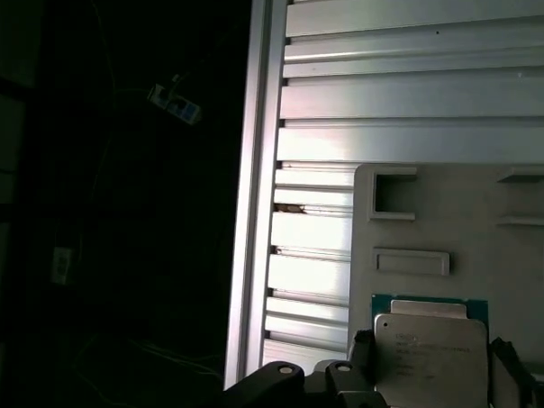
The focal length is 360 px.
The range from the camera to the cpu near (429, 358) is 6in.
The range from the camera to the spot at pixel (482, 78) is 10in.
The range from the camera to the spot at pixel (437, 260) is 9in.
